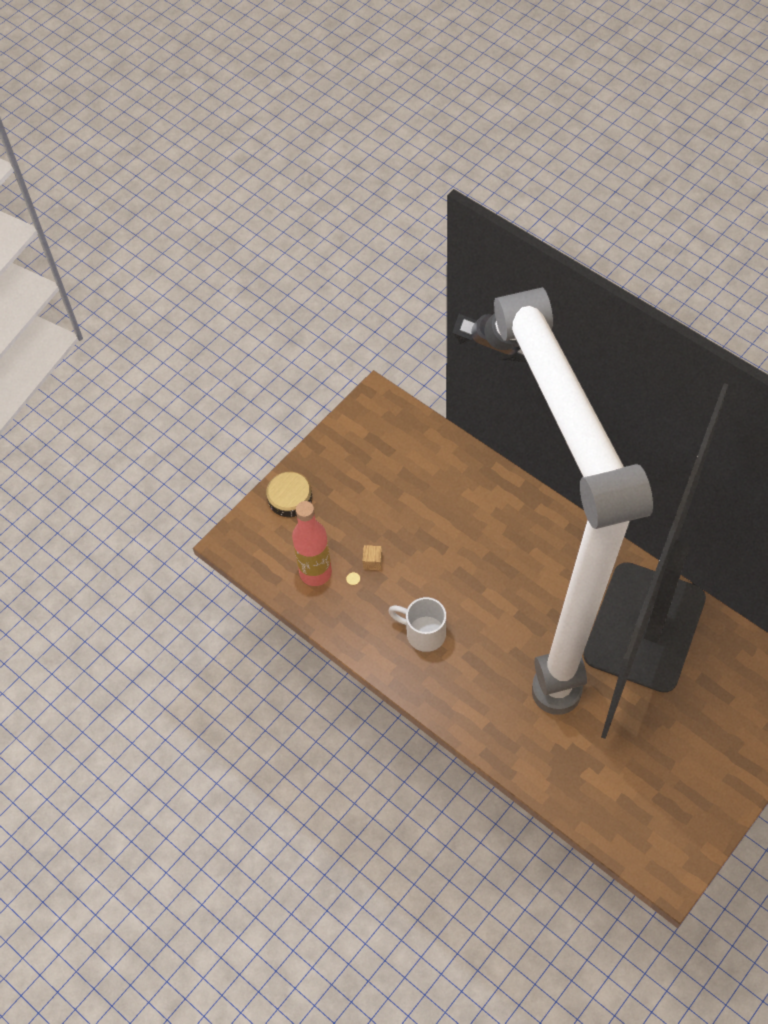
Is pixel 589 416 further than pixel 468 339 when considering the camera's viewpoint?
No

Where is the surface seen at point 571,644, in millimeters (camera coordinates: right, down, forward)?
(289, 204, 2096)

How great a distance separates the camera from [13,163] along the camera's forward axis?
312.6 cm

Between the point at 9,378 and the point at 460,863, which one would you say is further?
the point at 9,378

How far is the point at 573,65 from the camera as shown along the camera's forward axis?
416.4 centimetres

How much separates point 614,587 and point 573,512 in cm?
17.4

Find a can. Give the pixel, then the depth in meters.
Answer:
(288, 493), 2.549 meters

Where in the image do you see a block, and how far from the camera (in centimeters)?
[372, 557], 247.8 centimeters

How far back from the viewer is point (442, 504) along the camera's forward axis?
2.57m

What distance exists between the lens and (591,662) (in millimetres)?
2384

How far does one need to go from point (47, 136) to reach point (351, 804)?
2277 millimetres

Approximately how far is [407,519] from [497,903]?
92.0cm

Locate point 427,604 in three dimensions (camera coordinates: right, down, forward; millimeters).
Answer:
(77, 163, 2403)

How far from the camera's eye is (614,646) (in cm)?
239.7

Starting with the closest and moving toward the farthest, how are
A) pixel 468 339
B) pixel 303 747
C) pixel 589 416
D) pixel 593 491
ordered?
pixel 593 491 → pixel 589 416 → pixel 468 339 → pixel 303 747

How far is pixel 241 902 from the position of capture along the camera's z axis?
2.93 m

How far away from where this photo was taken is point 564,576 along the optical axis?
248.1 centimetres

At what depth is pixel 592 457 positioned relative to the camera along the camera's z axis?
1.71m

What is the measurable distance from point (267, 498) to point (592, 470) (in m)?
0.98
